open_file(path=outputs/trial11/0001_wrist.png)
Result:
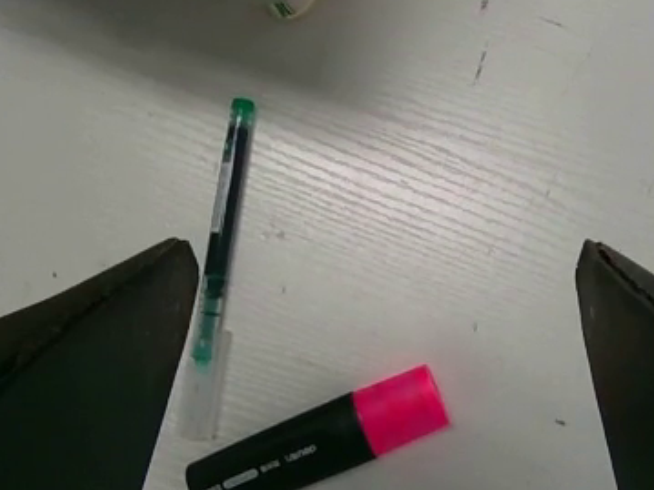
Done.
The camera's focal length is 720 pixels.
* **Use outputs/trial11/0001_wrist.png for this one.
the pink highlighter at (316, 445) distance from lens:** 29 centimetres
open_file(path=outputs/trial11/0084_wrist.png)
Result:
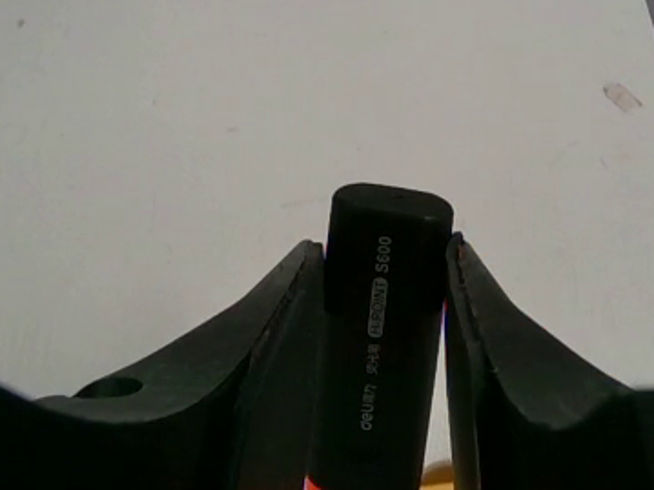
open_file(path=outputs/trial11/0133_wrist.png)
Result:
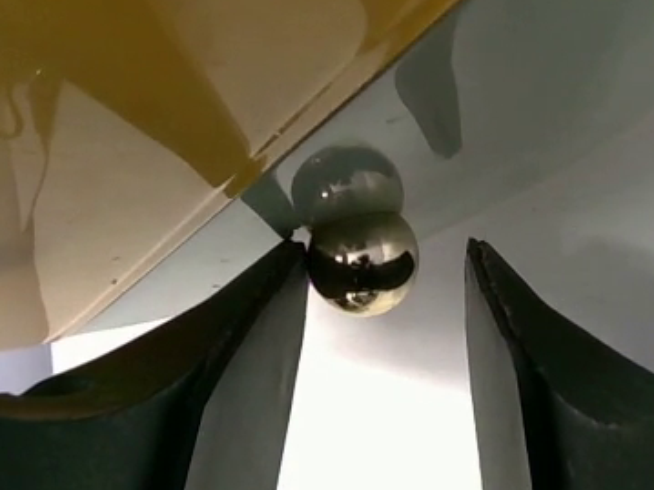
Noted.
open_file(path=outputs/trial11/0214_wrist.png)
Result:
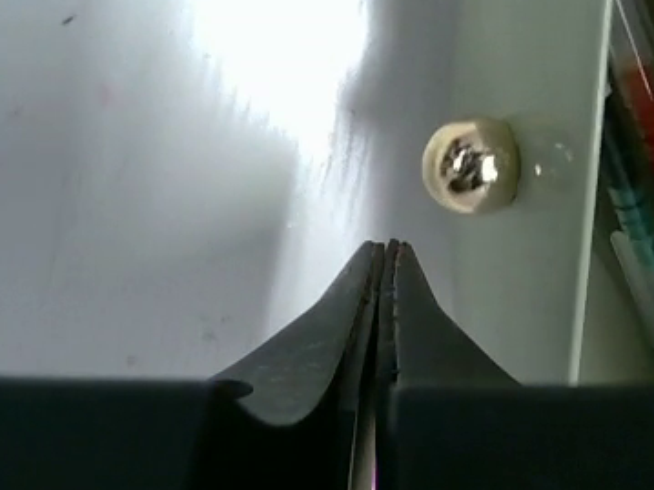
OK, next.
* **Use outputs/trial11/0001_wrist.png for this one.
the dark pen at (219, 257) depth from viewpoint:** 31 centimetres
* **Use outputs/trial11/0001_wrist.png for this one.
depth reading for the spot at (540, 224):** 30 centimetres
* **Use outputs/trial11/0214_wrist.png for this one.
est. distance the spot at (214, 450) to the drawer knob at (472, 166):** 12 centimetres
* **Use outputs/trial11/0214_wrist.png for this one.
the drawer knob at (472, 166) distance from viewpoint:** 15 centimetres
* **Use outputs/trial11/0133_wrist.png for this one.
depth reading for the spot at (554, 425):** 6 centimetres
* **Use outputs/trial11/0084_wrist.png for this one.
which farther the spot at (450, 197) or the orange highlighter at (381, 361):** the spot at (450, 197)
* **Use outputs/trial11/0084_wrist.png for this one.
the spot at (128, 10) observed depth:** 50 centimetres
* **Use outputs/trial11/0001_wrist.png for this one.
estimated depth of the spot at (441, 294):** 30 centimetres
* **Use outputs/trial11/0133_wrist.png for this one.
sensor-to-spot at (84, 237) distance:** 12 centimetres
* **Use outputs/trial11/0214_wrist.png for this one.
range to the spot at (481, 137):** 15 centimetres
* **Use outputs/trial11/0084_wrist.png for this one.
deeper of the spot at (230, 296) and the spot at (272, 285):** the spot at (230, 296)
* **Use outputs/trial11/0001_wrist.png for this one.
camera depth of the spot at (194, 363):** 31 centimetres
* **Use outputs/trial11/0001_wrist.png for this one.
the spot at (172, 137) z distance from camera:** 32 centimetres
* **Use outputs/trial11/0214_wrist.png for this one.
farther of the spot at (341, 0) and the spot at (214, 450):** the spot at (341, 0)
